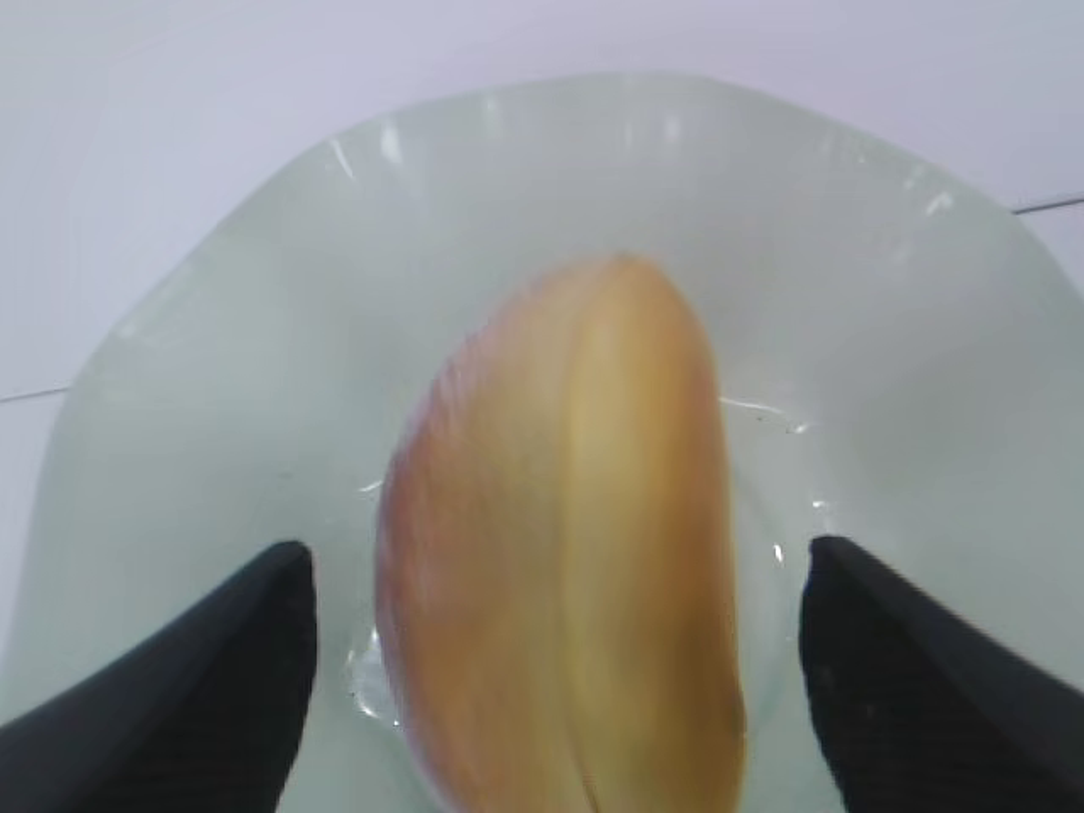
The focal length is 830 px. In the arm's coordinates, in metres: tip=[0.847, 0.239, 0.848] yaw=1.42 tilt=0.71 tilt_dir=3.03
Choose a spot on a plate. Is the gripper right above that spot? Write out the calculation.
Plate: pixel (898, 331)
Going straight down, the gripper lands at: (565, 629)
Gap right in the image ~ 0.073 m
Gap up in the image ~ 0.061 m
Image right, in the arm's axes = (cos(yaw), sin(yaw)) = (cos(1.42), sin(1.42)) = (0.150, 0.989)
Image up, in the arm's axes = (-sin(yaw), cos(yaw)) = (-0.989, 0.150)
Move = gap right * image right + gap up * image up = 0.073 * (0.150, 0.989) + 0.061 * (-0.989, 0.150) = (-0.049, 0.081) m
Goal = tip + move = (0.847, 0.239) + (-0.049, 0.081) = (0.798, 0.320) m
Length of the move = sqrt((-0.049)**2 + 0.081**2) = 0.095 m
Lined up (within 0.02 m)? 0.095 >= 0.02, so no
